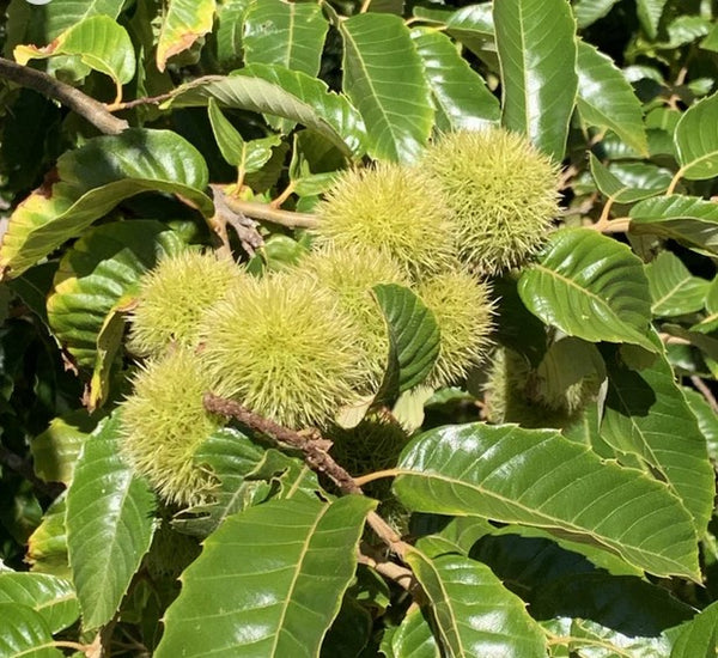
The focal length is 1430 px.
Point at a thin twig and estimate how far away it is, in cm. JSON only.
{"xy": [311, 458], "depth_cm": 51.1}
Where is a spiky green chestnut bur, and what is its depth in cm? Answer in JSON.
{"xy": [284, 348], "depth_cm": 50.9}
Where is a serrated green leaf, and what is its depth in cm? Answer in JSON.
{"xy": [547, 491], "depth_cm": 51.9}
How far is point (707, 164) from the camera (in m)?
0.68
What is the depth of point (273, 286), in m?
0.52
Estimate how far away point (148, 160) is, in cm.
60.5
